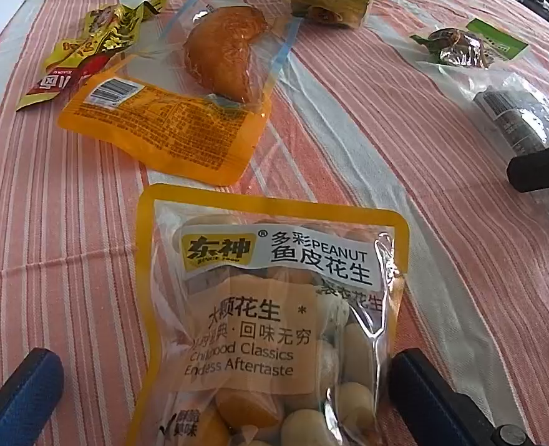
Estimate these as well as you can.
Out of the red-yellow sausage pack at (88, 54) and pixel (518, 174), which one is the farther away?
[a] pixel (518, 174)
[b] the red-yellow sausage pack at (88, 54)
[b]
Along the viewing direction, how far away is the orange chicken-leg pack at (194, 88)?
[a] 0.462 m
[b] 0.295 m
[c] 0.189 m
[c]
Estimate depth: the yellow peanut bag at (256, 388).
[a] 0.078 m
[b] 0.045 m
[c] 0.241 m
[d] 0.138 m
[a]
Camera distance of pixel (292, 405)?
[a] 0.078 m
[b] 0.162 m
[c] 0.337 m
[a]
